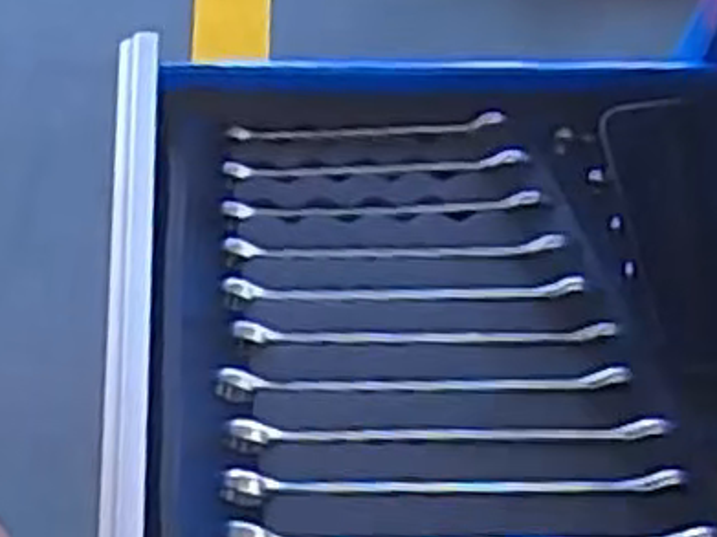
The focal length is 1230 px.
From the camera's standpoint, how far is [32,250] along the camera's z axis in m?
1.643

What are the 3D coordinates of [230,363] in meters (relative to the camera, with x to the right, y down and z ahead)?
(-0.064, 0.048, 0.614)

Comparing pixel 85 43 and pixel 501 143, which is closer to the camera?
pixel 501 143

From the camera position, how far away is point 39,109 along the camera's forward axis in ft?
5.402

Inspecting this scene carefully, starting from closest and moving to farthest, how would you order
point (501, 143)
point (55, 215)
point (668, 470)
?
point (668, 470)
point (501, 143)
point (55, 215)

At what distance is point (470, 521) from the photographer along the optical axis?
59.2 cm

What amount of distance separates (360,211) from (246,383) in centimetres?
11.5

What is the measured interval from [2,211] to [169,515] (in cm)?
115.4

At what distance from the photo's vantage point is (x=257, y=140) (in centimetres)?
66.9

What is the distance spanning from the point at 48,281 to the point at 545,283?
3.685ft

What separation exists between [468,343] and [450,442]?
0.055 meters

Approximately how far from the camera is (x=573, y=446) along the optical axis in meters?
0.611

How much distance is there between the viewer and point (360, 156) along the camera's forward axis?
672 millimetres

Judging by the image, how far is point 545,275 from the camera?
0.649 m

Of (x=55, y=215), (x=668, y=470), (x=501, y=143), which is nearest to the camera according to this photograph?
(x=668, y=470)

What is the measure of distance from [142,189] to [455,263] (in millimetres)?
172

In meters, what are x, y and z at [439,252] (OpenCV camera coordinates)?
(0.042, -0.009, 0.653)

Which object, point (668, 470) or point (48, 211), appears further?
point (48, 211)

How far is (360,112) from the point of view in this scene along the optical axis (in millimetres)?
684

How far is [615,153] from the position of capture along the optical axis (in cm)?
69.5

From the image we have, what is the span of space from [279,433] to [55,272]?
111.1 cm

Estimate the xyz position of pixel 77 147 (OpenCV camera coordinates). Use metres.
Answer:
(-0.377, -0.163, 1.637)
